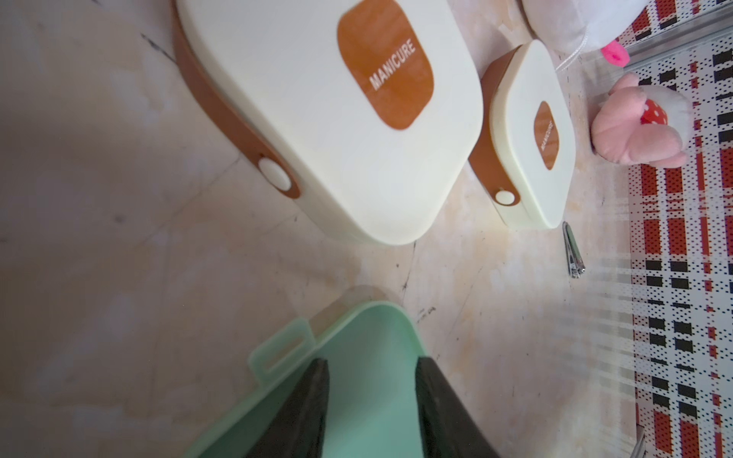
What's the range from the camera to the surface at [127, 297]? ~6.8 cm
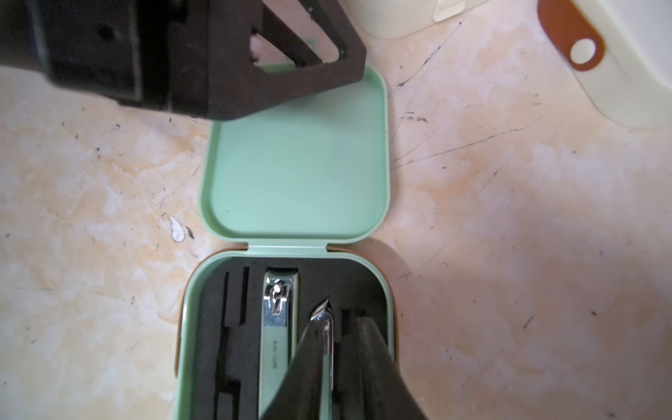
What's the range from the camera to the surface at [484, 81]? ~14.9 cm
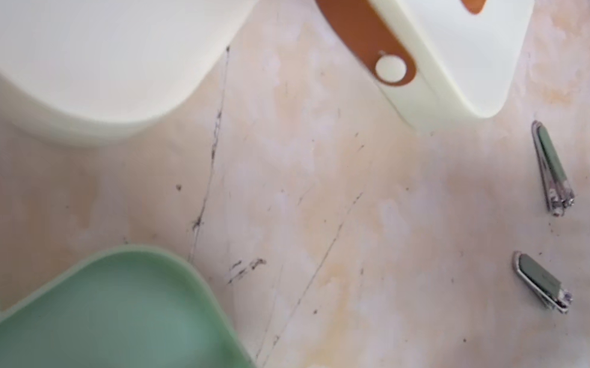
What's the range from the camera to the surface at [471, 206]? ~22.0 cm
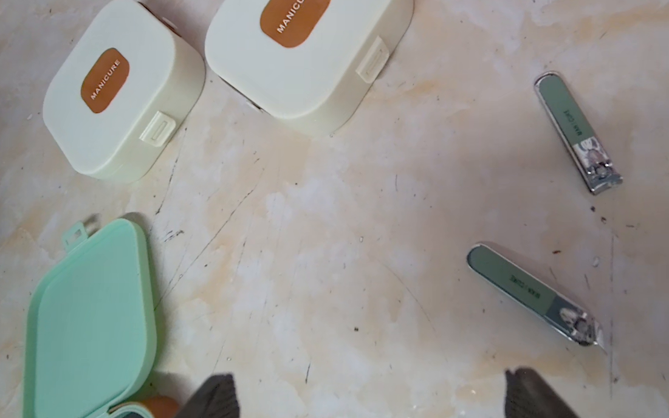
What's the range from the camera to the surface at [147, 149]? ~28.8 cm
